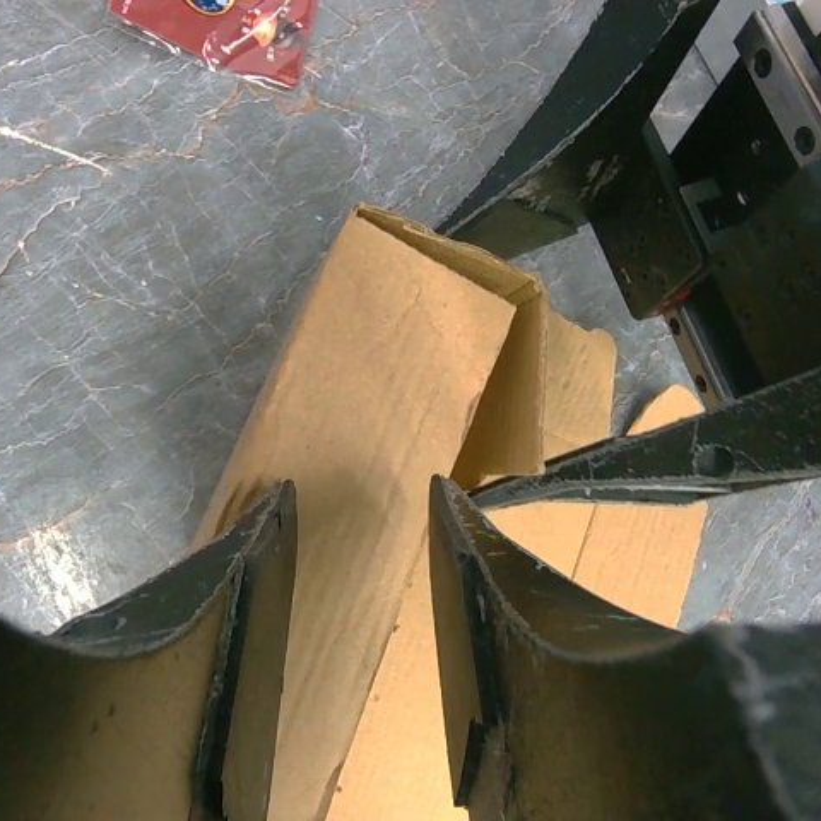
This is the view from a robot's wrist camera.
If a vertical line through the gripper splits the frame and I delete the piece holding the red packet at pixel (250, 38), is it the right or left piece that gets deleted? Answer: Left
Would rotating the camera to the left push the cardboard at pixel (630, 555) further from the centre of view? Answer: Yes
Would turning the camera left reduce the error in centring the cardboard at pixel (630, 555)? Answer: No
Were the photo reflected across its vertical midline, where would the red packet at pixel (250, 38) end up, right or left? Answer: Right
